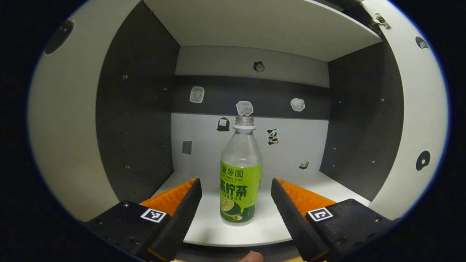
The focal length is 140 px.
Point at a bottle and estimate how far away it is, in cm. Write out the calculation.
Position in the image: (241, 157)
Endpoints: (220, 170), (262, 171)
Size in pixels = √((262 − 220)² + (171 − 170)²) = 42 px
Real size ≈ 5.6 cm
Distance from the camera = focal length × real size / size in pixels = 140 × 5.6 / 42 = 18.7 cm
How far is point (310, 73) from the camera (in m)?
0.384
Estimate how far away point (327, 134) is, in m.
0.389
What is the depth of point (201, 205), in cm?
23.3
